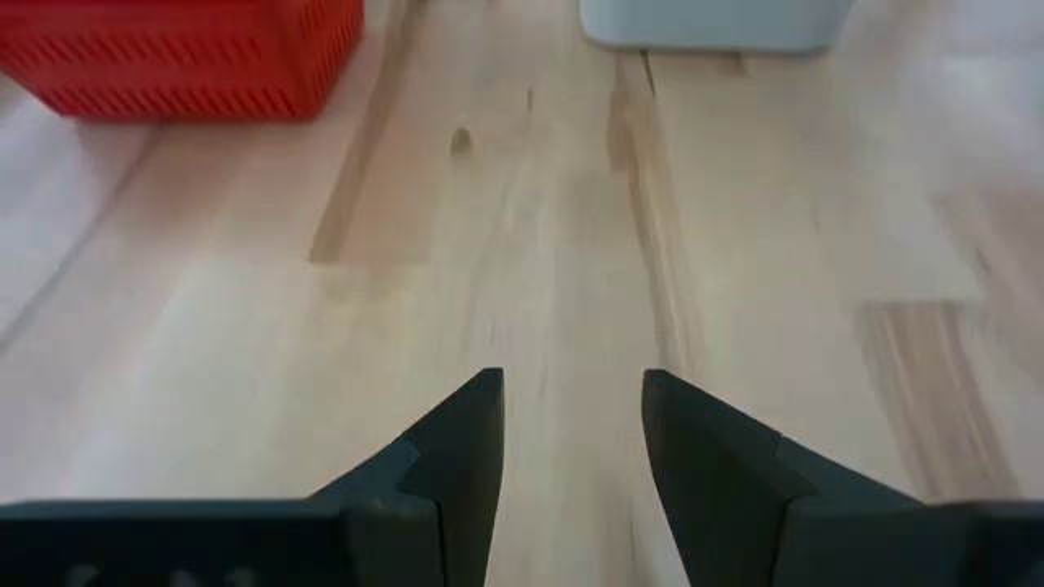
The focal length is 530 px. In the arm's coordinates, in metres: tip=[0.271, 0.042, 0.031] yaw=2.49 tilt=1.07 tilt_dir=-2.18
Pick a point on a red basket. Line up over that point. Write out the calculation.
Red basket: pixel (121, 59)
Spot straight below the gripper: (576, 468)
Gap right in the image ≈ -0.179 m
Gap up in the image ≈ 0.163 m
Image right, in the arm's axes = (cos(yaw), sin(yaw)) = (cos(2.49), sin(2.49)) = (-0.795, 0.606)
Image up, in the arm's axes = (-sin(yaw), cos(yaw)) = (-0.606, -0.795)
Move = gap right * image right + gap up * image up = -0.179 * (-0.795, 0.606) + 0.163 * (-0.606, -0.795) = (0.044, -0.238) m
Target = tip + move = (0.271, 0.042) + (0.044, -0.238) = (0.315, -0.196) m
Length of the move = sqrt(0.044^2 + (-0.238)^2) = 0.242 m
Lined up to begin with (within 0.02 m)? 0.242 >= 0.02, so no
